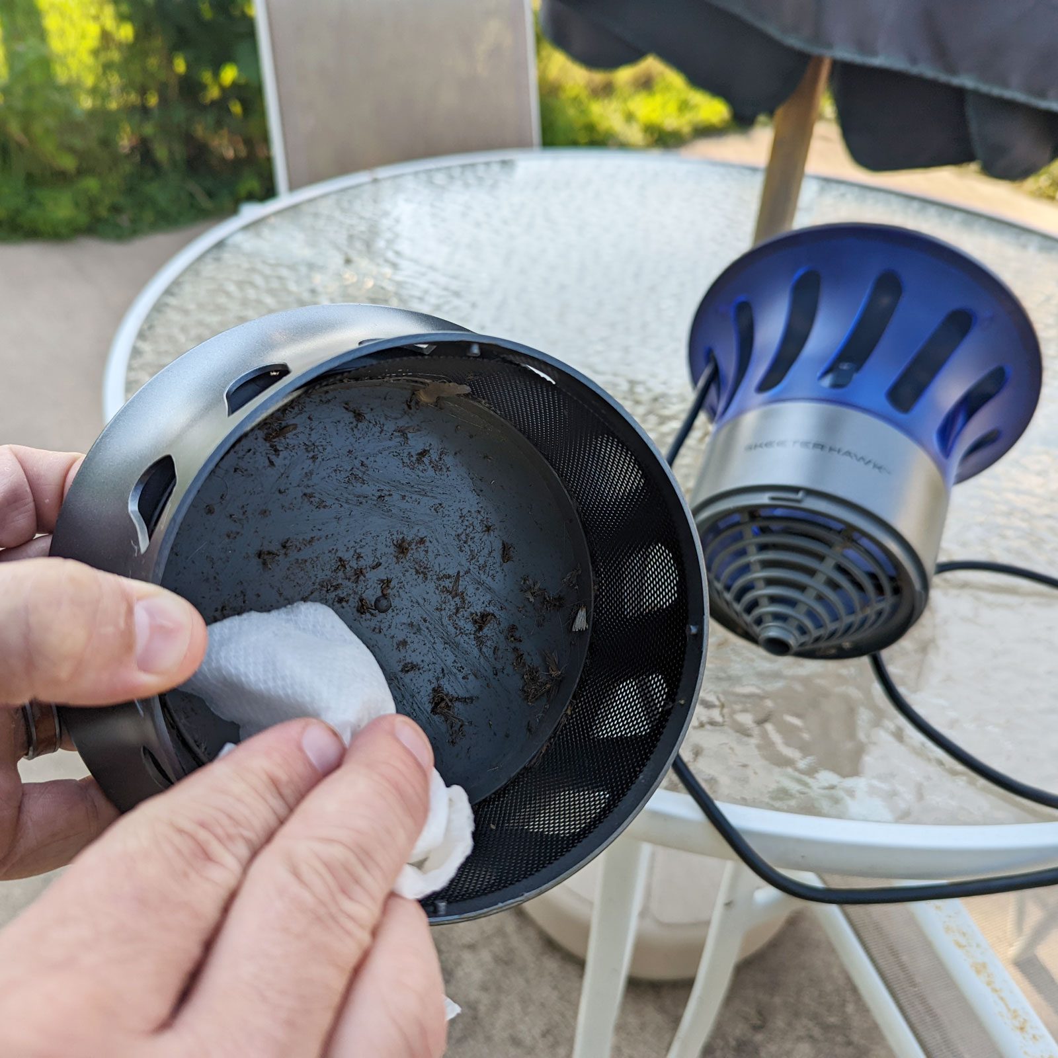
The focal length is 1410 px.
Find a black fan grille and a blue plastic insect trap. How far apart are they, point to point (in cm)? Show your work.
Black fan grille: at (803, 583), depth ≈ 61.9 cm
Blue plastic insect trap: at (846, 428), depth ≈ 62.6 cm
Difference in the image plane ≈ 7.2 cm
Depth difference = 62.6 − 61.9 = 0.7 cm
Straight-line distance = √(difference in the image plane² + depth difference²) = √(7.2² + 0.7²) = 7.2 cm
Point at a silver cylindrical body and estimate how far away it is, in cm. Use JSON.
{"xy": [818, 528], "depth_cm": 60.9}
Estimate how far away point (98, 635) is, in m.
0.465
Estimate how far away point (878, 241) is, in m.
0.669
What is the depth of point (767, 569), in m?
0.630
